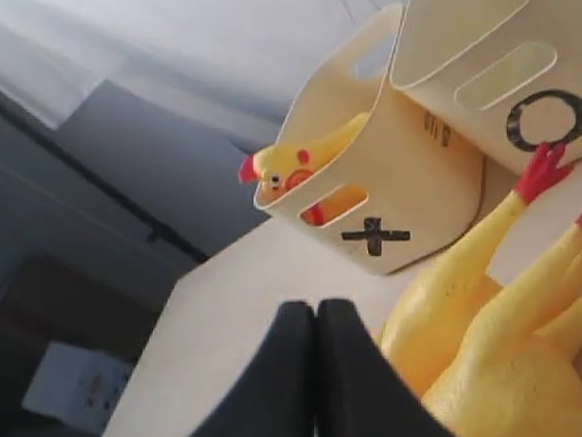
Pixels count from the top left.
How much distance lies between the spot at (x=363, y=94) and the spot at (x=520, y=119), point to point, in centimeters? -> About 29.9 cm apart.
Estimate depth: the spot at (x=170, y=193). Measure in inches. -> That's 59.4 in.
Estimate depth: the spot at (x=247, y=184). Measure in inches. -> The spot at (x=247, y=184) sits about 55.2 in away.
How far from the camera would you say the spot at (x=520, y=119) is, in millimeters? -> Somewhere near 490 mm.
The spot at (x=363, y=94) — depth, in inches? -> That's 30.2 in.
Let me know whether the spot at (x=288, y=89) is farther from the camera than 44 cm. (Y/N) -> Y
